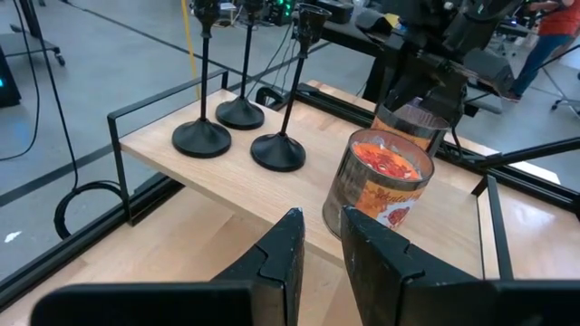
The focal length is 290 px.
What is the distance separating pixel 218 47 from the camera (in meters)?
3.24

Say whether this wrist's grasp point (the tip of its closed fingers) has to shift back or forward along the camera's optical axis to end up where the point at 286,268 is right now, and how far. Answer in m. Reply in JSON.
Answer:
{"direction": "back", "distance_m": 0.046}

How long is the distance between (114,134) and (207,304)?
0.34 metres

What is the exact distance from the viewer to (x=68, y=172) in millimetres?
1575

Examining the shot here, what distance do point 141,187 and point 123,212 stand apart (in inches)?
1.91

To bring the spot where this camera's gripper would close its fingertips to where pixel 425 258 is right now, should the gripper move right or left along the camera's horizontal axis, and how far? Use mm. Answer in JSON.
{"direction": "right", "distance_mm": 20}

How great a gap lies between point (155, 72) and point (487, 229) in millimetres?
2840

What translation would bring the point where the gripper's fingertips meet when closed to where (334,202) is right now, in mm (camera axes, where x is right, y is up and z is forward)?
(28, -14, 154)

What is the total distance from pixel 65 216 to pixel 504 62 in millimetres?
1643

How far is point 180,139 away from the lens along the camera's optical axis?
0.33 metres

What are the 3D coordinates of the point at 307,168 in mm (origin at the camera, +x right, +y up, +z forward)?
(18, -4, 354)

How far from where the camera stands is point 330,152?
15.35 inches

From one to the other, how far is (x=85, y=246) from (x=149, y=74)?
8.447ft

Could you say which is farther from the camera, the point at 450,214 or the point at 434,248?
the point at 450,214

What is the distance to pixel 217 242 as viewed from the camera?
1.379 feet

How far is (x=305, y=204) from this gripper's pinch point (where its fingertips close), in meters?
0.20

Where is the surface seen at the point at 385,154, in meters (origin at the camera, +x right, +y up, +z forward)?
(0.084, 0.010, 0.264)

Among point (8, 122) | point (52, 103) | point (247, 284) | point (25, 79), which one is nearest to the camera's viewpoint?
point (247, 284)

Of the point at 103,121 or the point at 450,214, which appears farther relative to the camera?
the point at 103,121

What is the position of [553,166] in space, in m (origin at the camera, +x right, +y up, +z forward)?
(2.044, -0.003, 2.273)

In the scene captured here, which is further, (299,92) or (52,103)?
(52,103)

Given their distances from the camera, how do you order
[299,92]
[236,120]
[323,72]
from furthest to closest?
[323,72] → [299,92] → [236,120]

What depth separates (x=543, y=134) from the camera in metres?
3.02

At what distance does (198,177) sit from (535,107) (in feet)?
15.23

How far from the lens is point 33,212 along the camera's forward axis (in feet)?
4.48

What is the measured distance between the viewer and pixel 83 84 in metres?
2.23

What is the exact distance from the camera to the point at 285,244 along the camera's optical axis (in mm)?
75
